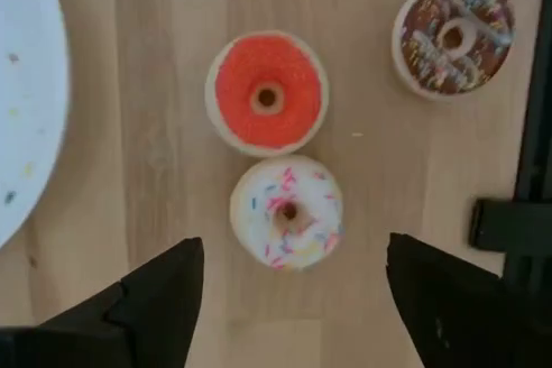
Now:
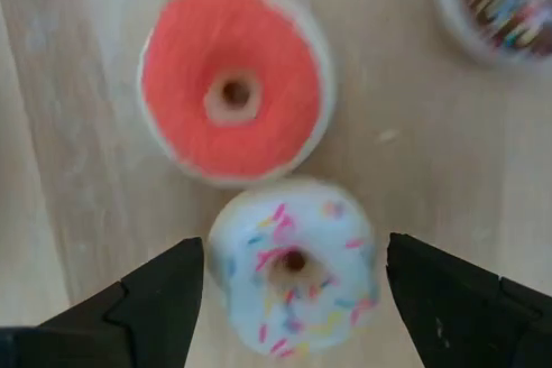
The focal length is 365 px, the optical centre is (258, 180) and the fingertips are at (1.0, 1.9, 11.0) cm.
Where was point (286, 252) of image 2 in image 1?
[287, 201]
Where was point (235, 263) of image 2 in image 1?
[256, 201]
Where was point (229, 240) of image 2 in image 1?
[253, 187]
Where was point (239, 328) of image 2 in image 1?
[253, 245]
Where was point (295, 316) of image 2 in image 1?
[288, 245]
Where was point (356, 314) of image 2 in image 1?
[327, 243]
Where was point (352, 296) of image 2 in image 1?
[326, 231]
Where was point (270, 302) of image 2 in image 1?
[276, 228]
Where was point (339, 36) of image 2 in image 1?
[332, 70]
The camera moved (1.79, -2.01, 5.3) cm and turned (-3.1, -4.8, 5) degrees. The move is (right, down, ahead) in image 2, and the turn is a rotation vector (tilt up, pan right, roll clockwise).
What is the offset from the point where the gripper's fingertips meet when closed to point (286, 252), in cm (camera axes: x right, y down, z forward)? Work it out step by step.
Same point in image 1: (287, 201)
Lens distortion: small
Corrected for the turn = (287, 201) rotated by (3.1, 4.8, -5) degrees = (319, 177)
Parallax in y = 177 - 252 = -75 px
Pixels from centre = 177 - 180 = -3 px
Depth = (focal length · move down - pixels from centre · move ahead) / parallax = (365 · (-2.01) - (-3) · 5.3) / (-75) = (-733.65 - (-15.9)) / (-75) = -717.75 / (-75) = 9.6 cm
Right of the camera = (x - centre x) · depth / focal length = (286 - 258) · 9.6 / 365 = 0.7 cm
Down from the camera = (y - centre y) · depth / focal length = (252 - 180) · 9.6 / 365 = 1.9 cm
Offset = (right, down, depth) - fingertips = (0.7, 1.9, 9.6) - (1.0, 1.9, 11.0) = (-0.3, 0.0, -1.4) cm
Between the fingers? yes
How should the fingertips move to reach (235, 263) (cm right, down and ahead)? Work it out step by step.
Same point in image 1: (256, 201)
Lens distortion: small
Corrected for the turn = (256, 201) rotated by (3.1, 4.8, -5) degrees = (288, 180)
Parallax in y = 180 - 263 = -83 px
Pixels from centre = 180 - 180 = 0 px
Depth = (focal length · move down - pixels from centre · move ahead) / parallax = (365 · (-2.01) - 0 · 5.3) / (-83) = (-733.65 - 0) / (-83) = -733.65 / (-83) = 8.8 cm
Right of the camera = (x - centre x) · depth / focal length = (235 - 258) · 8.8 / 365 = -0.6 cm
Down from the camera = (y - centre y) · depth / focal length = (263 - 180) · 8.8 / 365 = 2.0 cm
Offset = (right, down, depth) - fingertips = (-0.6, 2.0, 8.8) - (1.0, 1.9, 11.0) = (-1.6, 0.1, -2.2) cm
Between the fingers? yes
